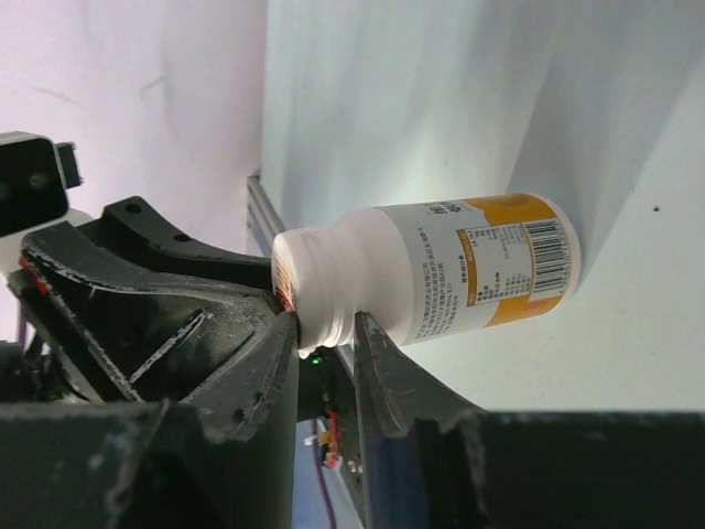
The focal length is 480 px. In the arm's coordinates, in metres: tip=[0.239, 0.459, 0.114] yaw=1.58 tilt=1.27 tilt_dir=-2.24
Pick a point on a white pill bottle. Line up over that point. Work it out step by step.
White pill bottle: at (455, 267)
Spot straight below the gripper: (329, 320)
Offset right in the image ≈ 0.007 m
Offset up in the image ≈ 0.016 m
Image right, in the arm's axes = (cos(yaw), sin(yaw)) = (cos(1.58), sin(1.58)) = (-0.009, 1.000)
Image up, in the arm's axes = (-sin(yaw), cos(yaw)) = (-1.000, -0.009)
Move = offset right × image right + offset up × image up = 0.007 × (-0.009, 1.000) + 0.016 × (-1.000, -0.009) = (-0.016, 0.007) m
Goal = tip + move = (0.239, 0.459) + (-0.016, 0.007) = (0.223, 0.466) m
Length of the move = √((-0.016)² + 0.007²) = 0.017 m
Already lined up (within 0.02 m)? 0.017 < 0.02, so yes
